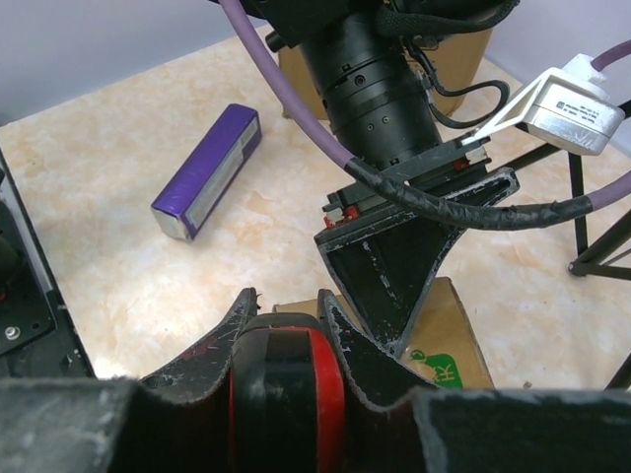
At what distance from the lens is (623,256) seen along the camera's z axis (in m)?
0.50

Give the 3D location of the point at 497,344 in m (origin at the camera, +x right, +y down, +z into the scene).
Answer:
(0.187, 0.111, 0.441)

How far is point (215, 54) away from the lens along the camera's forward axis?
2.252 ft

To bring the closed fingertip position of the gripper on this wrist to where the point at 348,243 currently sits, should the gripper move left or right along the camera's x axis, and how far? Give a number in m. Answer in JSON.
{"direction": "right", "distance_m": 0.025}

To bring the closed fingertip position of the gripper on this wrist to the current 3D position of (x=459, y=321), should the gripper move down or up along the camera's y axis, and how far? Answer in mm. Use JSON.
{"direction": "down", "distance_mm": 28}

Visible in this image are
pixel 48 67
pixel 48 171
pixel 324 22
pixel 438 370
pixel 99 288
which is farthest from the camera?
pixel 48 67

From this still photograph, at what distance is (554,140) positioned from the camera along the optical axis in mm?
216

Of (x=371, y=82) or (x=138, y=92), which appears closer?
(x=371, y=82)

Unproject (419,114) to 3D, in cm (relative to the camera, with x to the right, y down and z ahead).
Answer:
(5.5, -6.4, 22.6)

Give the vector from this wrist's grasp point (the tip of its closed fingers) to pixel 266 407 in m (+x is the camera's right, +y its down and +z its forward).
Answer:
(0.000, 0.007, -0.077)

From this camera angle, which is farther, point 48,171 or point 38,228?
point 48,171

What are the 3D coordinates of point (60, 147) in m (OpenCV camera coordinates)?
(-0.349, -0.122, 0.571)

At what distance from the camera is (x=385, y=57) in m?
0.22

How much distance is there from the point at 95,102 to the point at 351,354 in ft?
2.18

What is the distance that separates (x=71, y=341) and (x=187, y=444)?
455mm

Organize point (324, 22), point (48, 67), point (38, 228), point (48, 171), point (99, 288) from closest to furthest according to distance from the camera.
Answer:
point (324, 22) < point (99, 288) < point (38, 228) < point (48, 171) < point (48, 67)

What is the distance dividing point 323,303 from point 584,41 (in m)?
0.67

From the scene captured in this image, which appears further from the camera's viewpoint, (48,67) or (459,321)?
(48,67)

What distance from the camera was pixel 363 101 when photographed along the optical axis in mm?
224

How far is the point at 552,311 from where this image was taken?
1.516 ft

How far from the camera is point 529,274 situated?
1.595ft

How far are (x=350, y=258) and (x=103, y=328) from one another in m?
0.33

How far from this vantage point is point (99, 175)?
54.6cm

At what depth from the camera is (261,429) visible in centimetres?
7.1

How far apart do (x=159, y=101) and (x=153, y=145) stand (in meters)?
0.09

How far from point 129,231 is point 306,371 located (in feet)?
1.58

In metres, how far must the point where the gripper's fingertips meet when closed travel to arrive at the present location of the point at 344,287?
0.08
